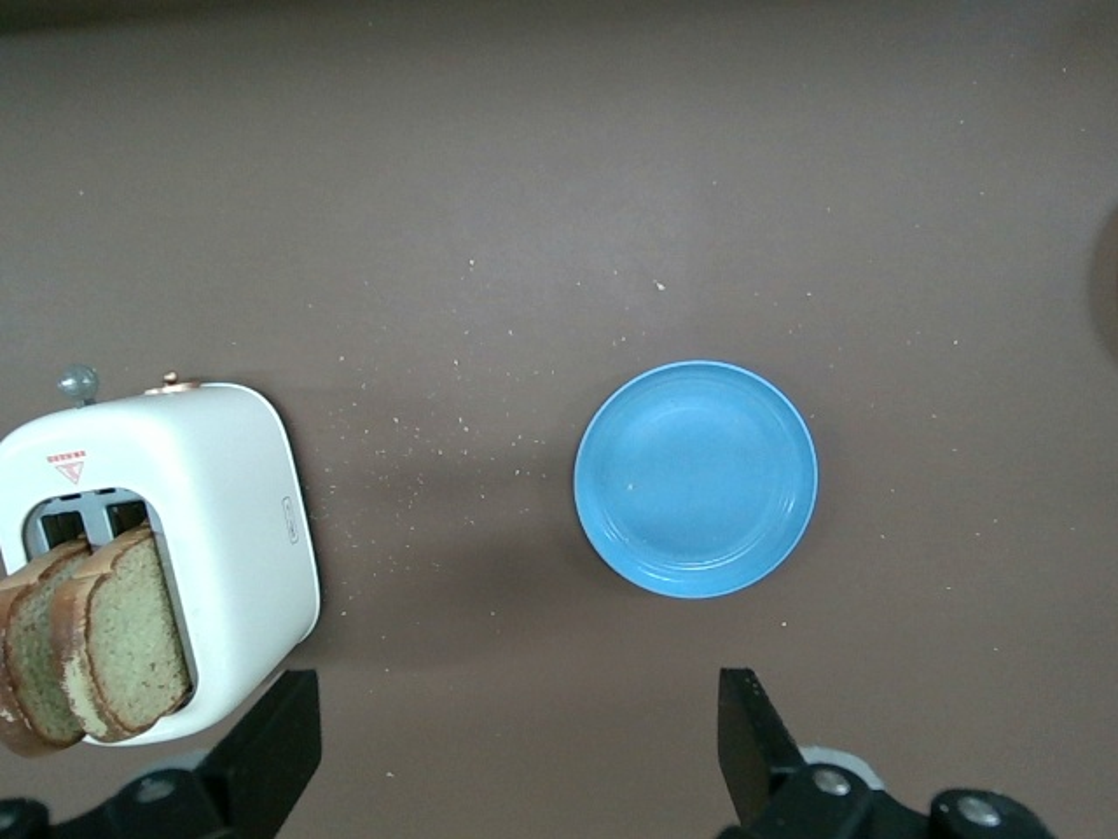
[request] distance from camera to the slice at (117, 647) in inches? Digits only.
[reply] 14.7
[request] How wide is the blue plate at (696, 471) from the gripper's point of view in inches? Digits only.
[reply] 7.7
